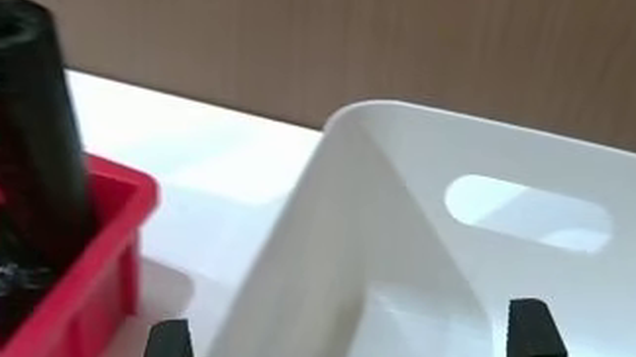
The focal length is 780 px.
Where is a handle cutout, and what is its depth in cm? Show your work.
Location: (538, 216)
Edge pixels: (445, 192), (611, 234)
Apparent span = √((611 − 445)² + (234 − 192)²) = 171 px
True span ≈ 8.0 cm
Depth = focal length × true span / apparent span = 780 × 8.0 / 171 = 36.5 cm
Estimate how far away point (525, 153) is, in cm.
35.8
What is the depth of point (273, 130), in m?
0.545
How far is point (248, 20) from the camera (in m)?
0.529
